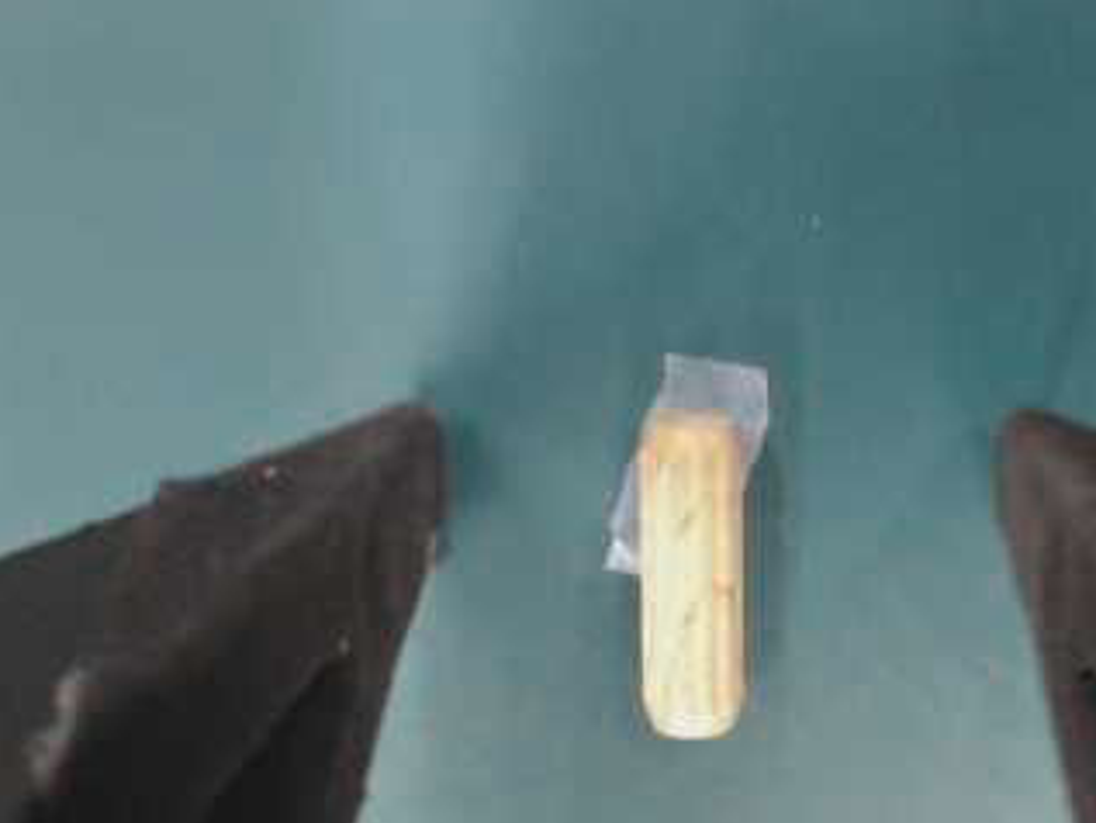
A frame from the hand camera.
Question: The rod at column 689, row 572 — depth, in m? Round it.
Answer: around 0.18 meters

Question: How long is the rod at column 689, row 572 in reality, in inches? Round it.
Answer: around 1 inch

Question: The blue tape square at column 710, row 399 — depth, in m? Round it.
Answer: around 0.18 meters

